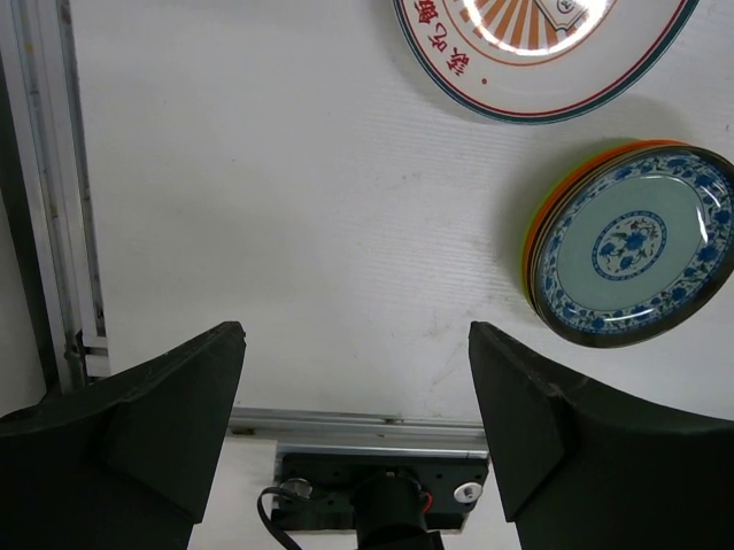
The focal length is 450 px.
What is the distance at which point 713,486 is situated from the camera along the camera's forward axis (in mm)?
47

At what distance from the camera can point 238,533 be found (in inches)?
17.39

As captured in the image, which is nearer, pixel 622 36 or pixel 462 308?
pixel 622 36

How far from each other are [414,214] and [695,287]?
21.5 cm

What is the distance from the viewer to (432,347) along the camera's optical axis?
36.6 cm

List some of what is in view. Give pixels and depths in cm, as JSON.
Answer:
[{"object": "orange plate", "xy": [539, 224], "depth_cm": 29.7}]

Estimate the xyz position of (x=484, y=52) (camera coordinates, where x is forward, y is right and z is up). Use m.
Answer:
(0.263, 0.069, 0.131)

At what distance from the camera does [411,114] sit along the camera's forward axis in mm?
283

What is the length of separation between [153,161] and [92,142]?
3.5 centimetres

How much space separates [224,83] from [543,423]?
10.14 inches

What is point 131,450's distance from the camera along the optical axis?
8.1 cm

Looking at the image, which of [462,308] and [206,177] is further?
[462,308]

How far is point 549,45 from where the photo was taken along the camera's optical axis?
0.265 meters

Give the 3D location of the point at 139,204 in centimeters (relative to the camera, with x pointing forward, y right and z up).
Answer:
(29.2, -14.8, 4.6)

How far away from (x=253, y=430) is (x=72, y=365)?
16.4 centimetres

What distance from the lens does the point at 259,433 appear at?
15.47 inches

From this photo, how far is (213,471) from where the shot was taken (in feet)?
0.402

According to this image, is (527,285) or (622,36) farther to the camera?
(527,285)
